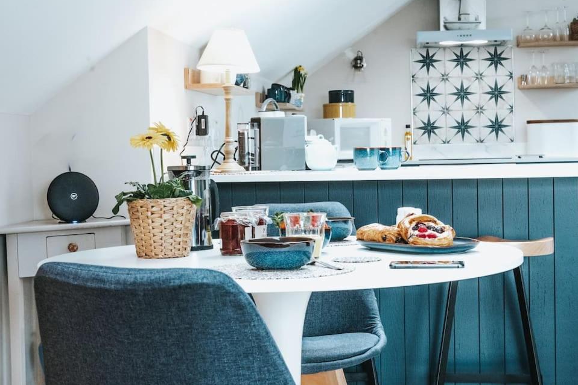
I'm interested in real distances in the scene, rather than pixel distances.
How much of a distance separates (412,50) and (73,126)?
13.8 feet

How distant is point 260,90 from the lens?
541 cm

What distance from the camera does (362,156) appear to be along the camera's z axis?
289 cm

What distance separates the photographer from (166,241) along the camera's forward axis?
1.71 metres

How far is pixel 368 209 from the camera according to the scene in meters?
2.92

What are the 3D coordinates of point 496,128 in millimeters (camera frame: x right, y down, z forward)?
(1909, -589, 6586)

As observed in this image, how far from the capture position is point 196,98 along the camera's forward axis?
3.95 meters

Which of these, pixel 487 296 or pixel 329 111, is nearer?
pixel 487 296

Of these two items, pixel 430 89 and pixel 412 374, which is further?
pixel 430 89

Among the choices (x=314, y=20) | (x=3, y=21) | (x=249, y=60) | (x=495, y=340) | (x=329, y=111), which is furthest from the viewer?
(x=329, y=111)

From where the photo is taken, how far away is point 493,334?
280cm

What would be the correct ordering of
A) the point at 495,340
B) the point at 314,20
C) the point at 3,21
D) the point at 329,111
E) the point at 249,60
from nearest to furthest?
the point at 3,21 → the point at 495,340 → the point at 249,60 → the point at 314,20 → the point at 329,111

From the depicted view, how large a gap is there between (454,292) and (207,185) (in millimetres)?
1058

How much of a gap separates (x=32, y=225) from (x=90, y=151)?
0.54 meters

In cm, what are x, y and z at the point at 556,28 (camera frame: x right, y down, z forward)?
(245, -150, 654)

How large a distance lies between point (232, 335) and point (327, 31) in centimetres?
469

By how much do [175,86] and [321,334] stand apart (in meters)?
1.77

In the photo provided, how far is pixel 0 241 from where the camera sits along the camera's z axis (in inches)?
109

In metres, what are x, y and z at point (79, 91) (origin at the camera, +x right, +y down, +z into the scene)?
(-0.93, -0.45, 3.16)

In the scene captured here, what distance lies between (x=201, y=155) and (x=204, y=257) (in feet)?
7.82

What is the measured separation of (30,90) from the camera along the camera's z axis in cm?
293

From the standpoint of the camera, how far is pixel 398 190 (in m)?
2.89
